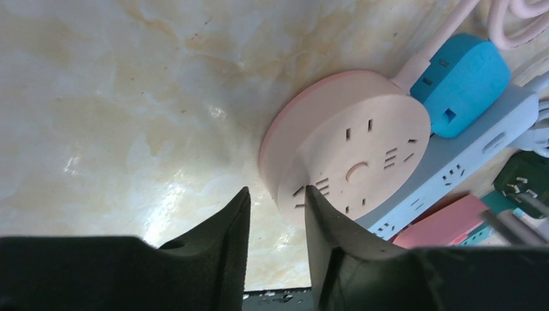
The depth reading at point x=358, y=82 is five inches.
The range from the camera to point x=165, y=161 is six inches.
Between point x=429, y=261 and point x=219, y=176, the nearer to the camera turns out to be point x=429, y=261.
